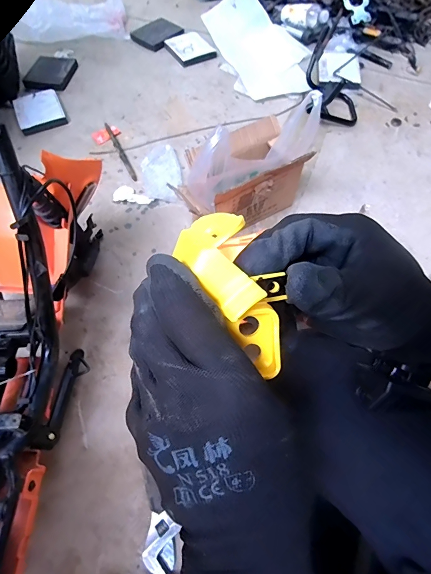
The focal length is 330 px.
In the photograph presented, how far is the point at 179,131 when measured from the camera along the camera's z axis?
3.842 ft

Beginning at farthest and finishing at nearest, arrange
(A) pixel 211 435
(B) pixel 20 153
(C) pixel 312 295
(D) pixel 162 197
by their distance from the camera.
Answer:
(B) pixel 20 153 → (D) pixel 162 197 → (C) pixel 312 295 → (A) pixel 211 435

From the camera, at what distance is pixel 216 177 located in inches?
27.89

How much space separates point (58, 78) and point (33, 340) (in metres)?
1.141

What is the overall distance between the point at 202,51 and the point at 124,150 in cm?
65.6

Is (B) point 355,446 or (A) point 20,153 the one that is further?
(A) point 20,153

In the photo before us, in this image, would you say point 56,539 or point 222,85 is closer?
point 56,539

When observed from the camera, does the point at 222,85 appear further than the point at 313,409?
Yes

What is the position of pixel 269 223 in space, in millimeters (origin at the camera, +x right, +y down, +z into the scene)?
(158, -189, 979)

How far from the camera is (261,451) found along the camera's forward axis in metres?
0.140

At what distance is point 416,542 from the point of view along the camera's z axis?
0.963ft

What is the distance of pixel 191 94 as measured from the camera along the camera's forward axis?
1.285 metres

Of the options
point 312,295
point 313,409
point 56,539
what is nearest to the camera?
point 312,295

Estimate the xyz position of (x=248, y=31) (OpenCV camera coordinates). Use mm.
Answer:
(146, -1143, 1481)

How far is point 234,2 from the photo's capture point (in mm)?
1536

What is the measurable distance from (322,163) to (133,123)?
680 mm

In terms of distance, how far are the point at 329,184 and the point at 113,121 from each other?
794mm

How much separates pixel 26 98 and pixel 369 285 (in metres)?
1.494

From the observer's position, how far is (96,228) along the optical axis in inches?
37.80

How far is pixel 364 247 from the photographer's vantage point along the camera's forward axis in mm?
189

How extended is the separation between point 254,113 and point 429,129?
0.622 meters

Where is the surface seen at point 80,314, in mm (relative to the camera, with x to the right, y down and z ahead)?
(-333, 67, 818)

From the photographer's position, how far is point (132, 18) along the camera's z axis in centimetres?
160.1
